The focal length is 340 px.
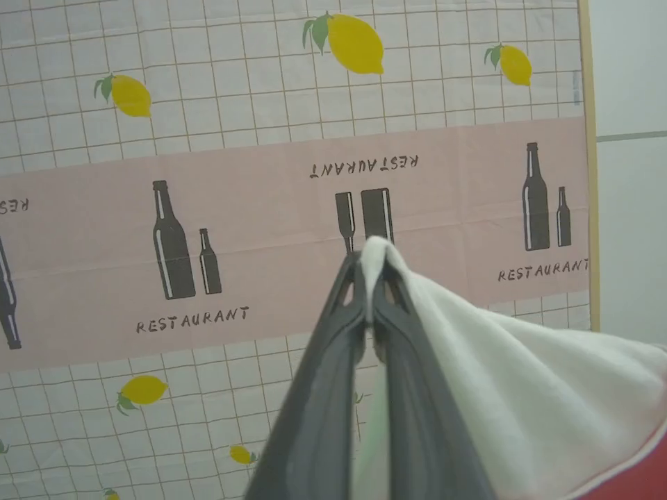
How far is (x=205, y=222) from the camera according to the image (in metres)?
0.53

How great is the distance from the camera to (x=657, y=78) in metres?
0.70

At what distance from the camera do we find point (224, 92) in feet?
1.63

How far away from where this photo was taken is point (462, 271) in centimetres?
56.6

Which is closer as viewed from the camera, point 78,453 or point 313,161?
point 313,161

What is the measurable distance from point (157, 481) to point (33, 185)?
514mm

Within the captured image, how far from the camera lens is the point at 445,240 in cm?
55.7

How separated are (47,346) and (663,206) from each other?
4.262 feet

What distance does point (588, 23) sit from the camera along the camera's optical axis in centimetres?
51.7

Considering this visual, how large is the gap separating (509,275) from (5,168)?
800 mm

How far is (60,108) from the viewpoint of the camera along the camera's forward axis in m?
0.48

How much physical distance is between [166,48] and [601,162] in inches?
35.41

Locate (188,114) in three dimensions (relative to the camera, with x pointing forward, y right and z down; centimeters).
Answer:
(49.9, -21.2, -20.0)

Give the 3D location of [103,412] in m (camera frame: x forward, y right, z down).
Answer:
(0.565, -0.371, 0.264)

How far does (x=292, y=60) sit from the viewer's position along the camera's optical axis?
49.7 centimetres

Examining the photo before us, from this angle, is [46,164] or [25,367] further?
[25,367]

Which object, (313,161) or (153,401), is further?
(153,401)
